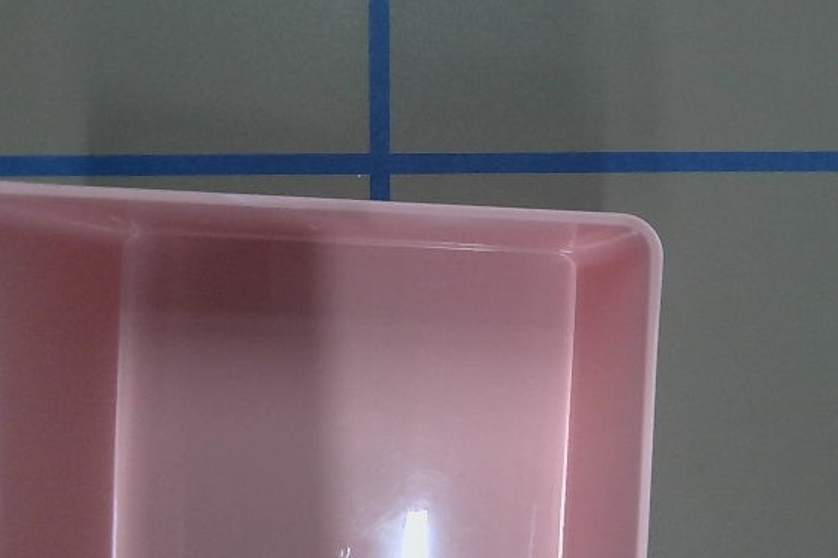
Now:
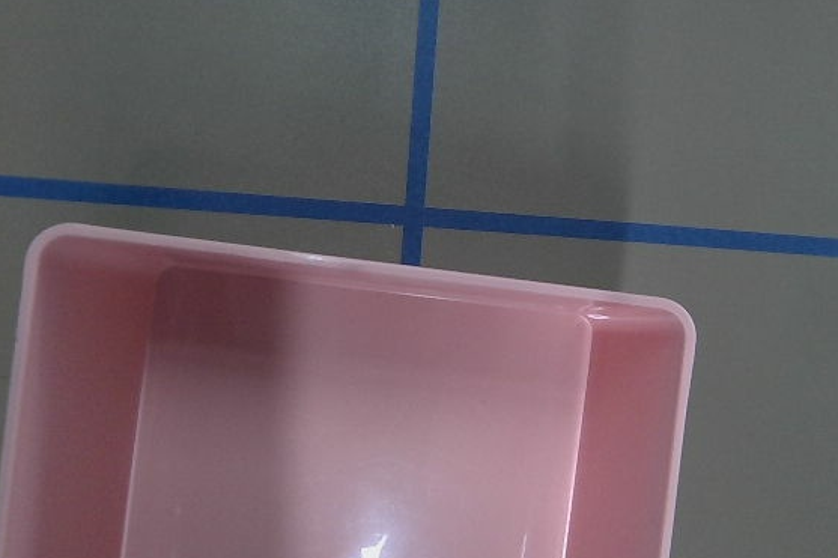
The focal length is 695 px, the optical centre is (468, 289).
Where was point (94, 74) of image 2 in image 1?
[46, 46]
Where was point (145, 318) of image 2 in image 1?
[114, 288]
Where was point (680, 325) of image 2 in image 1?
[644, 241]
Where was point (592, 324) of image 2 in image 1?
[574, 261]
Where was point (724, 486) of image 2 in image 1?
[732, 426]
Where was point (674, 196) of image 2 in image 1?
[656, 120]
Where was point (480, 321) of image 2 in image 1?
[457, 267]
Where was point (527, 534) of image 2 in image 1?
[523, 487]
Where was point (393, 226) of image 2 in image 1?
[359, 176]
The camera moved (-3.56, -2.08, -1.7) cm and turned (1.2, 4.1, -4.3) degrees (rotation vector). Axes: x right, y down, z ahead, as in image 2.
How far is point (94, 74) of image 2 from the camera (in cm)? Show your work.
In image 1: (46, 46)
Lens distortion: small
Without the rotation = (46, 46) rotated by (-1.2, -4.1, 4.3) degrees = (-1, 17)
Shift in x = -1 − 94 = -95 px
Pixels from centre = -1 − 468 = -469 px
Depth = (focal length × move right − pixels from centre × move ahead) / shift = (695 × (-3.56) − (-469) × (-1.7)) / (-95) = (-2474.2 − 797.3) / (-95) = -3271.5 / (-95) = 34.4 cm
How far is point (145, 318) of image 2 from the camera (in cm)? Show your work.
In image 1: (114, 288)
Lens distortion: small
Without the rotation = (114, 288) rotated by (-1.2, -4.1, 4.3) degrees = (50, 273)
Shift in x = 50 − 145 = -95 px
Pixels from centre = 50 − 468 = -418 px
Depth = (focal length × move right − pixels from centre × move ahead) / shift = (695 × (-3.56) − (-418) × (-1.7)) / (-95) = (-2474.2 − 710.6) / (-95) = -3184.8 / (-95) = 33.5 cm
